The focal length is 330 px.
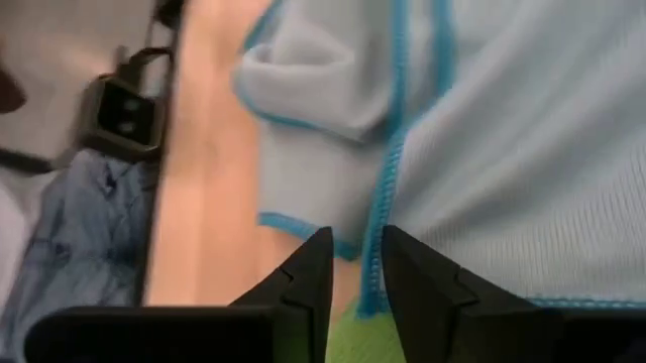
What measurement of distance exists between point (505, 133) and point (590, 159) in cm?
2.4

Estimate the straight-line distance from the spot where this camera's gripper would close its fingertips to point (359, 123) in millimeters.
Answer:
47

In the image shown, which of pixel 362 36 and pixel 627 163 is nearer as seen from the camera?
pixel 627 163

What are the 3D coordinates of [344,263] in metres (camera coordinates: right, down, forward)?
(0.009, 0.035, 0.143)

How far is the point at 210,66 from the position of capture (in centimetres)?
24.6

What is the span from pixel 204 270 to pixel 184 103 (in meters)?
0.133

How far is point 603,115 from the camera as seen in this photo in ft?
0.316

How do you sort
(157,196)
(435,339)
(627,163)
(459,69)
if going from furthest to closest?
(157,196)
(459,69)
(627,163)
(435,339)

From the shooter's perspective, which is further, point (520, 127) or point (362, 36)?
point (362, 36)

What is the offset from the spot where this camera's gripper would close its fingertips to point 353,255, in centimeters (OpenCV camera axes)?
(0.1, 1.0, 2.0)

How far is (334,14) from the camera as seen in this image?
0.143 metres

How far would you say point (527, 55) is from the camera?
0.358 feet

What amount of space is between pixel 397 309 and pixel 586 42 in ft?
0.337

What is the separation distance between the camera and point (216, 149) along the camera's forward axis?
213 millimetres

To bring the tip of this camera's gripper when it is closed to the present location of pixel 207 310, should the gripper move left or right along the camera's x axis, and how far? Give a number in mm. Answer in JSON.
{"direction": "left", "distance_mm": 23}

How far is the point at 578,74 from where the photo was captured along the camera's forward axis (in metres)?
0.102

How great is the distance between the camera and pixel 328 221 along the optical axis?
132mm

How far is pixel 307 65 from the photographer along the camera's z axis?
138 mm

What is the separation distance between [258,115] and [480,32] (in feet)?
0.325

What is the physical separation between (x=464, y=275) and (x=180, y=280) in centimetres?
17.5

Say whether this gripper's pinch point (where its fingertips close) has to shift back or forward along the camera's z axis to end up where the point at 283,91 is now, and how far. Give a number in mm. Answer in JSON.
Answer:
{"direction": "forward", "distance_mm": 29}

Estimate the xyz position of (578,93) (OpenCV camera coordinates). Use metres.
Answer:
(0.079, -0.028, 0.101)

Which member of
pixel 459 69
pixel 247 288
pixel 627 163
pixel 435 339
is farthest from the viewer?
pixel 247 288

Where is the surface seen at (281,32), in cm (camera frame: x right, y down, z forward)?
(-2.0, -6.9, 14.8)

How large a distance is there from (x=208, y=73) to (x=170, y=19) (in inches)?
4.40

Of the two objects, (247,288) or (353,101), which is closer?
(353,101)

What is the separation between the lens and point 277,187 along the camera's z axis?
0.480 feet
